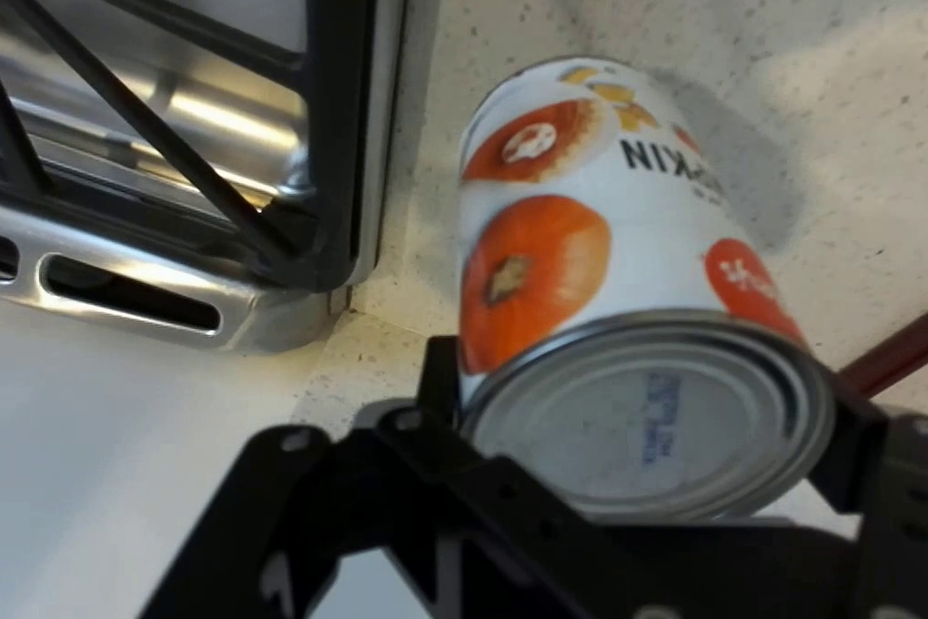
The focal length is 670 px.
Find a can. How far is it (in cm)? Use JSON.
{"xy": [645, 380], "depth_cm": 12.6}
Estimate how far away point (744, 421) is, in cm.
13.4
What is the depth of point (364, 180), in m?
0.28
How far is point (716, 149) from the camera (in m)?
0.26
